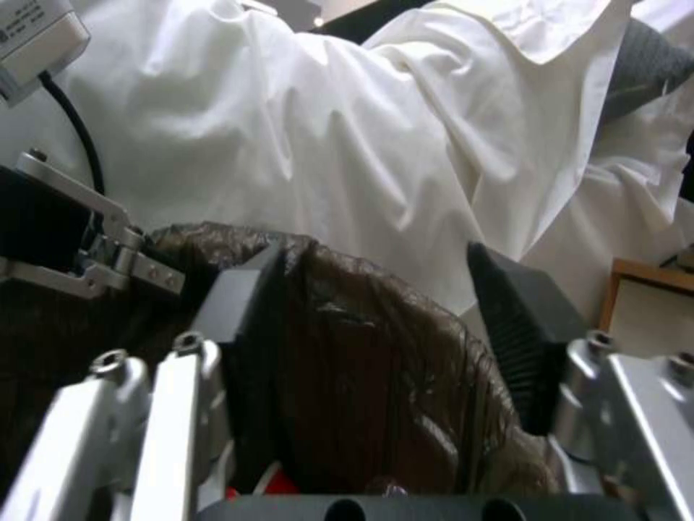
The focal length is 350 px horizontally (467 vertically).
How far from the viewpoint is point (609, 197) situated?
509 millimetres

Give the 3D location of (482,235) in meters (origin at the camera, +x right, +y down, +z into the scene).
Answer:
(0.130, -0.018, 0.342)

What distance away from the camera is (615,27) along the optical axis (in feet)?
1.119

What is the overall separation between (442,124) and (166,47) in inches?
9.49

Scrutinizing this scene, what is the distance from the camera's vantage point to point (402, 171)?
330 millimetres

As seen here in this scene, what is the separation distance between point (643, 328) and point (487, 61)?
0.356 m

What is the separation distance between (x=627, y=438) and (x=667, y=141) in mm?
649

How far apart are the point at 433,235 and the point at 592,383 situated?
0.261 meters

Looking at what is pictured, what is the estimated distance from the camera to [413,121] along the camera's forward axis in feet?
1.111

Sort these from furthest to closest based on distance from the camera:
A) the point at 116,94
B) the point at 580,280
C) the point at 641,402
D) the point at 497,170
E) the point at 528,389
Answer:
the point at 580,280 > the point at 497,170 > the point at 116,94 > the point at 528,389 > the point at 641,402

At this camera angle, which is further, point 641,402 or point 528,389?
point 528,389

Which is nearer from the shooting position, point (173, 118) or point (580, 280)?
point (173, 118)

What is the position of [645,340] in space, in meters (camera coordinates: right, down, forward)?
(0.392, 0.080, 0.462)

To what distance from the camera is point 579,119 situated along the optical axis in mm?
340

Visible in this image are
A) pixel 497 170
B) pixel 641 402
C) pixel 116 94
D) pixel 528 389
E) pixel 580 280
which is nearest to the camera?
pixel 641 402

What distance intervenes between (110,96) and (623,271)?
0.608 m

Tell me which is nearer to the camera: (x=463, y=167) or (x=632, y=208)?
(x=463, y=167)

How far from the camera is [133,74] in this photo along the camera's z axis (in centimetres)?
23.8

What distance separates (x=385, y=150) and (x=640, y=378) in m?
0.279

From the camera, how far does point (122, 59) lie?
238mm

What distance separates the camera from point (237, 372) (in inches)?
3.33

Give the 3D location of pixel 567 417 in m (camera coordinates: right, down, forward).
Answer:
(0.053, 0.028, 0.084)

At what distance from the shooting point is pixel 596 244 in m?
0.505
